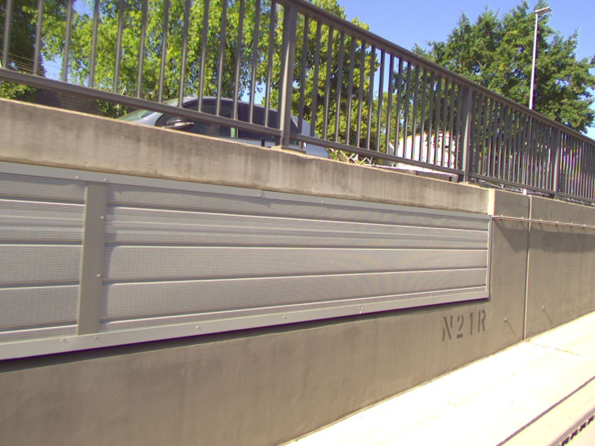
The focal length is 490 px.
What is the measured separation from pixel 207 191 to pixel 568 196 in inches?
225

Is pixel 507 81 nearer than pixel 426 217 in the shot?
No

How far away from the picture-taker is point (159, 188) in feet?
7.70

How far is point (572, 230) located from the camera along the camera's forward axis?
6464 millimetres

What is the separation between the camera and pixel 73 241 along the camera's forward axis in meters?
2.05

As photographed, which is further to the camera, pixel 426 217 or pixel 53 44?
pixel 426 217

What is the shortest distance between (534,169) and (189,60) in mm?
4821

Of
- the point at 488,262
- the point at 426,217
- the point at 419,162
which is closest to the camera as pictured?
the point at 426,217

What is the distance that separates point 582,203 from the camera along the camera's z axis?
6630 mm

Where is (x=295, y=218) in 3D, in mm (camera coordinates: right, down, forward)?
(-19, -30, 3005)

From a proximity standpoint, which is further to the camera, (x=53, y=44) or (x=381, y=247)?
(x=381, y=247)

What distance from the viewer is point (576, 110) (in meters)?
34.3

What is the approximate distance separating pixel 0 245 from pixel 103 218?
1.40ft

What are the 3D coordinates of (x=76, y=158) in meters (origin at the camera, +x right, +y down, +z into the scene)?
(-0.99, -0.28, 2.12)

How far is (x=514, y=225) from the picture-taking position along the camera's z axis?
5196 millimetres

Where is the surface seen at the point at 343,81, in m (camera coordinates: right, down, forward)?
(0.33, -1.00, 3.58)

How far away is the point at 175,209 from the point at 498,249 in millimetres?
3634

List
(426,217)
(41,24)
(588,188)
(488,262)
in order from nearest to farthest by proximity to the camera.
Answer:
(41,24) → (426,217) → (488,262) → (588,188)

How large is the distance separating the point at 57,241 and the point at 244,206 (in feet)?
3.34

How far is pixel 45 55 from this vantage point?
6.90 feet

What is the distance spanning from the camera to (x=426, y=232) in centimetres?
404

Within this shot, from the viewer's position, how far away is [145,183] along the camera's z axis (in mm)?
2286

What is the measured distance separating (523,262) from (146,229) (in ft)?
14.4
